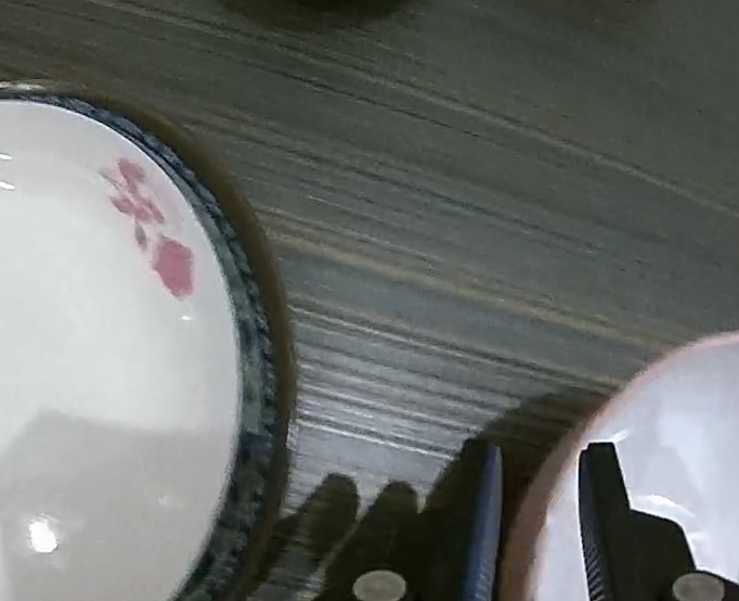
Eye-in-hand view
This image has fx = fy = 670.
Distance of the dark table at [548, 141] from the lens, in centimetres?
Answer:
25.4 centimetres
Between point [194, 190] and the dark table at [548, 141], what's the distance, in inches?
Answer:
5.5 inches
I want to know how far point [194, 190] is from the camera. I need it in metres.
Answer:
0.190 metres
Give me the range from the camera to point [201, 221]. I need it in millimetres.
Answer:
186 millimetres
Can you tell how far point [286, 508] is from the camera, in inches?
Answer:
7.9 inches
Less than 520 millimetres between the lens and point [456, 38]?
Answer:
yes
